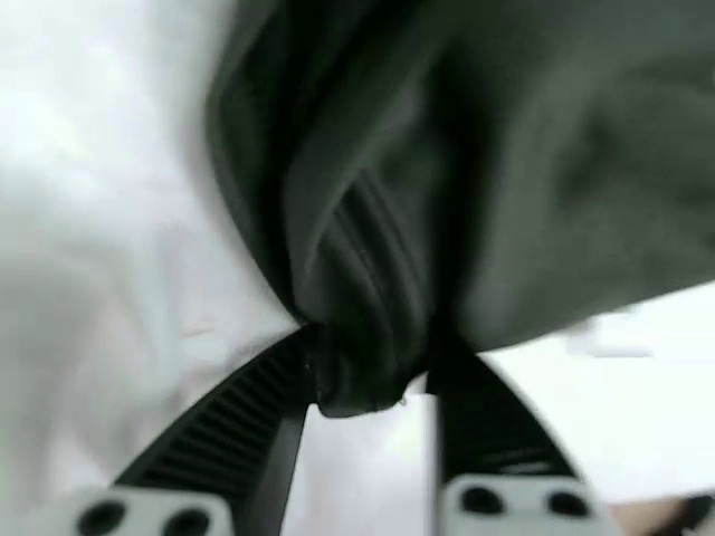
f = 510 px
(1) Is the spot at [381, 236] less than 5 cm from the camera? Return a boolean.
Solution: False
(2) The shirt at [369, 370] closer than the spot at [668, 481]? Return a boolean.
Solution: True
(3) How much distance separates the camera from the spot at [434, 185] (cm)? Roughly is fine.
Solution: 11 cm from the camera.
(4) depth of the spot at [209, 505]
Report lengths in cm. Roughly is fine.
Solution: Looks like 7 cm.
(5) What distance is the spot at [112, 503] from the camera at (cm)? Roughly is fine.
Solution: I'd estimate 7 cm.
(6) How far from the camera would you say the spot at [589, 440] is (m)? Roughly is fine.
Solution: Roughly 0.15 m from the viewpoint.
